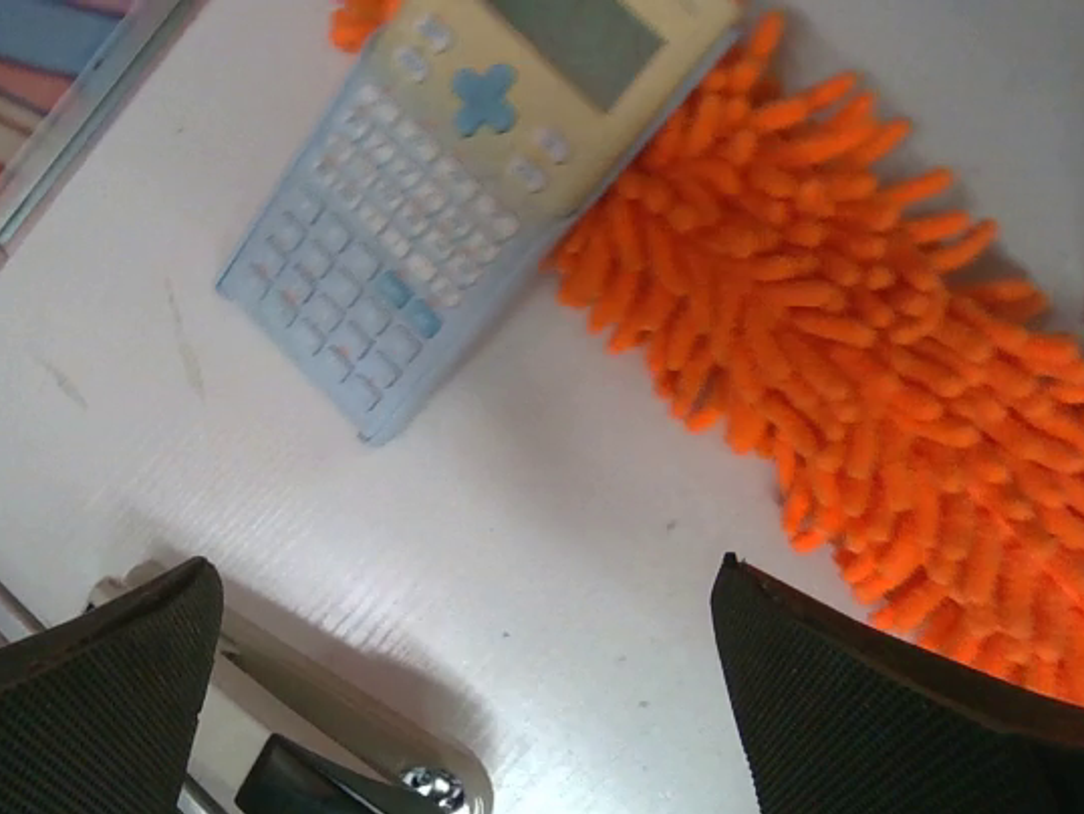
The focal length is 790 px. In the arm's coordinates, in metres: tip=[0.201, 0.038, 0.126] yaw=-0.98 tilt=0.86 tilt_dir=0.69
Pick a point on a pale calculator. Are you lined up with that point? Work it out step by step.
Pale calculator: at (474, 182)
Where the gripper would land if lowered vertically: (508, 527)
Error right in the image: about -0.007 m
Error up in the image: about 0.101 m
Image right, in the arm's axes = (cos(yaw), sin(yaw)) = (cos(-0.98), sin(-0.98)) = (0.557, -0.830)
Image up, in the arm's axes = (-sin(yaw), cos(yaw)) = (0.830, 0.557)
Move = error right * image right + error up * image up = -0.007 * (0.557, -0.830) + 0.101 * (0.830, 0.557) = (0.080, 0.062) m
Goal = tip + move = (0.201, 0.038) + (0.080, 0.062) = (0.281, 0.100) m
Length of the move = sqrt(0.080^2 + 0.062^2) = 0.101 m
Lined up (within 0.02 m)? 0.101 >= 0.02, so no
